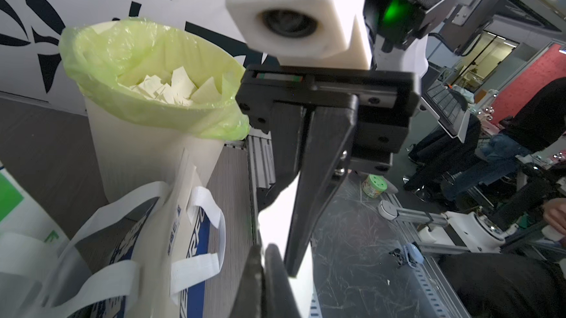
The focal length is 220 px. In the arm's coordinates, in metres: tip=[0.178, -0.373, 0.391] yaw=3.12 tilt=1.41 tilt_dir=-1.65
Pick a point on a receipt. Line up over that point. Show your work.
Receipt: at (274, 230)
Spot straight below the gripper: below the picture
Gap right in the picture ≈ 0.005 m
Gap up in the picture ≈ 0.008 m
Picture right, in the arm's axes = (cos(yaw), sin(yaw)) = (cos(3.12), sin(3.12)) = (-1.000, 0.022)
Picture up, in the arm's axes = (-sin(yaw), cos(yaw)) = (-0.022, -1.000)
Move = gap right × picture right + gap up × picture up = 0.005 × (-1.000, 0.022) + 0.008 × (-0.022, -1.000) = (-0.005, -0.008) m
Goal = tip + move = (0.178, -0.373) + (-0.005, -0.008) = (0.173, -0.381) m
Length of the move = √((-0.005)² + (-0.008)²) = 0.009 m
Lined up before moving (within 0.02 m)? 0.009 < 0.02, so yes
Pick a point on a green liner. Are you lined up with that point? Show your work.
Green liner: at (144, 108)
Spot straight below the gripper: below the picture
Gap right in the picture ≈ -0.123 m
Gap up in the picture ≈ 0.187 m
Picture right, in the arm's axes = (cos(yaw), sin(yaw)) = (cos(3.12), sin(3.12)) = (-1.000, 0.022)
Picture up, in the arm's axes = (-sin(yaw), cos(yaw)) = (-0.022, -1.000)
Move = gap right × picture right + gap up × picture up = -0.123 × (-1.000, 0.022) + 0.187 × (-0.022, -1.000) = (0.119, -0.190) m
Goal = tip + move = (0.178, -0.373) + (0.119, -0.190) = (0.297, -0.563) m
Length of the move = √(0.119² + (-0.190)²) = 0.224 m
Lined up (within 0.02 m)? 0.224 ≥ 0.02, so no
